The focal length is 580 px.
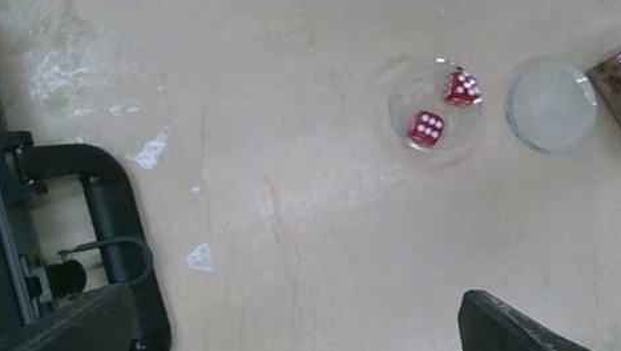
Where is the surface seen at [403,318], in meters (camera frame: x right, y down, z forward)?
(0.060, 0.091, 0.361)

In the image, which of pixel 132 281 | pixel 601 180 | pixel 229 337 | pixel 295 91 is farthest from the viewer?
pixel 601 180

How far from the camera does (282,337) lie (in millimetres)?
348

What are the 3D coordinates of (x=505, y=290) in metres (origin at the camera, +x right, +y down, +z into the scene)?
(0.130, 0.076, 0.373)

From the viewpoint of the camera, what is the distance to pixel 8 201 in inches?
11.19

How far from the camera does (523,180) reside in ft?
1.257

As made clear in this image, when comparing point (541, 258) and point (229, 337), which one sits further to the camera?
point (541, 258)

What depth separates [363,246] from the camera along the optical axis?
1.186 ft

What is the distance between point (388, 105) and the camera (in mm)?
374

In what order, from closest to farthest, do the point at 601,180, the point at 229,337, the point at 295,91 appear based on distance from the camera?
the point at 229,337 → the point at 295,91 → the point at 601,180

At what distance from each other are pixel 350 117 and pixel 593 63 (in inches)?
7.12

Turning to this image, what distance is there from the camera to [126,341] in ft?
0.461

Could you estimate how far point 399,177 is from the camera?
37.0 centimetres

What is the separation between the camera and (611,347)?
15.00 inches

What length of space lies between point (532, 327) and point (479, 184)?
0.916 ft

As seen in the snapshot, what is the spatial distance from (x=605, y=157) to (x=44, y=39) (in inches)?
14.66

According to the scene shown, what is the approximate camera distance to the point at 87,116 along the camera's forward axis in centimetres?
34.4

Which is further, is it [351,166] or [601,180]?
[601,180]

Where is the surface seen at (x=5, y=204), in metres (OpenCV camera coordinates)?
(-0.149, 0.014, 0.284)

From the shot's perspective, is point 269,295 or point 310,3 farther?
point 310,3

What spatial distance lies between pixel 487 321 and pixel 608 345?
0.320m

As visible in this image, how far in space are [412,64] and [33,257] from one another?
9.97 inches

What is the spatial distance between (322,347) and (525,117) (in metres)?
0.204
